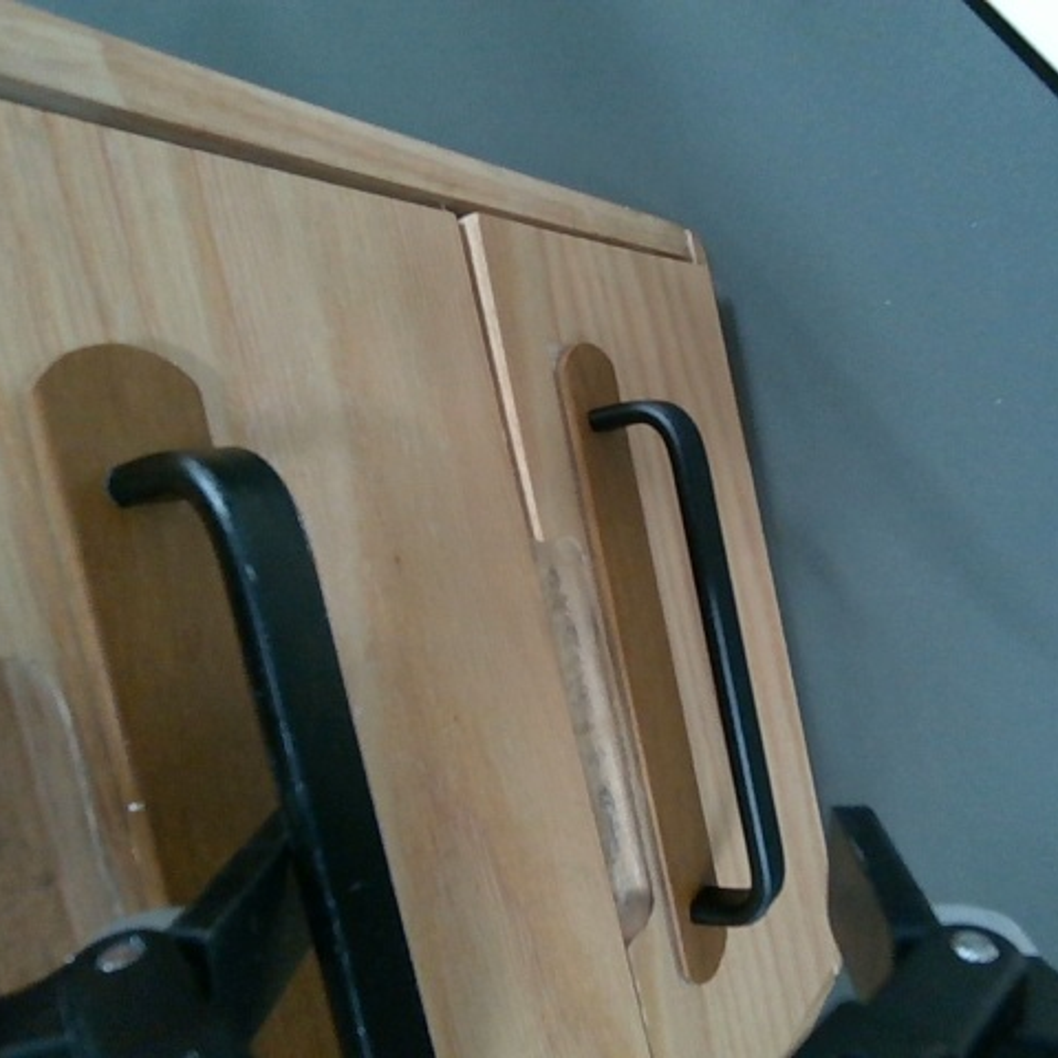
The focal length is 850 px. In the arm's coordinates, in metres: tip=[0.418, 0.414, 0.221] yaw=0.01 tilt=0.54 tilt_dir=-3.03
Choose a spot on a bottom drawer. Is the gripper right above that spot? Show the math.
Bottom drawer: pixel (547, 331)
Spot straight below the gripper: (896, 563)
Error right in the image ≈ -0.074 m
Error up in the image ≈ 0.094 m
Image right, in the arm's axes = (cos(yaw), sin(yaw)) = (cos(0.01), sin(0.01)) = (1.000, 0.010)
Image up, in the arm's axes = (-sin(yaw), cos(yaw)) = (-0.010, 1.000)
Move = error right * image right + error up * image up = -0.074 * (1.000, 0.010) + 0.094 * (-0.010, 1.000) = (-0.075, 0.093) m
New position = tip + move = (0.418, 0.414) + (-0.075, 0.093) = (0.343, 0.507) m
Length of the move = sqrt((-0.075)^2 + 0.093^2) = 0.119 m
Lined up (within 0.02 m)? 0.119 >= 0.02, so no
